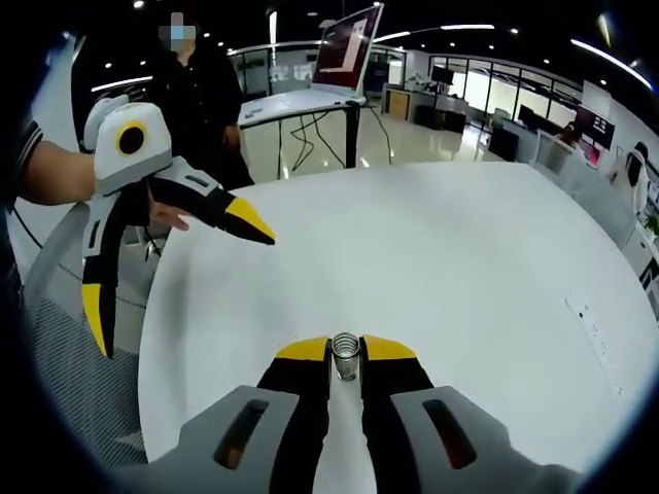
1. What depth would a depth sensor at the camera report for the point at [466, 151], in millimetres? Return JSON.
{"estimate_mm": 2972}
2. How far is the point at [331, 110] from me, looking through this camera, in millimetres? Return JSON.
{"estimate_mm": 371}
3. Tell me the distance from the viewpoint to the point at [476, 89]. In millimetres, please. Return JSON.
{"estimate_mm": 3412}
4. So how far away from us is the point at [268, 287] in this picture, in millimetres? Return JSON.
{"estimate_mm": 231}
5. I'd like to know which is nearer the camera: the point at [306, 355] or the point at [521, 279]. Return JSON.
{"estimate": "point at [306, 355]"}
